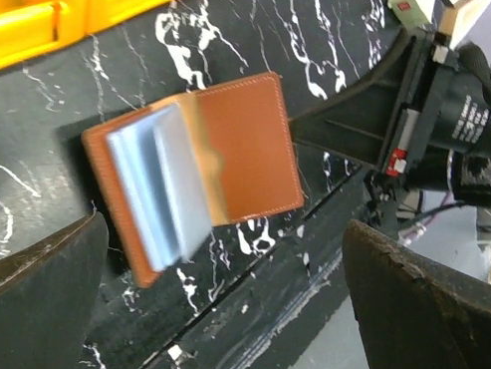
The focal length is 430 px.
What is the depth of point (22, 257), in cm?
9.9
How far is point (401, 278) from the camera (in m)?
0.10
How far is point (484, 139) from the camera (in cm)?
29.4
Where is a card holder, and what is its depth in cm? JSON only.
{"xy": [236, 146], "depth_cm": 31.1}
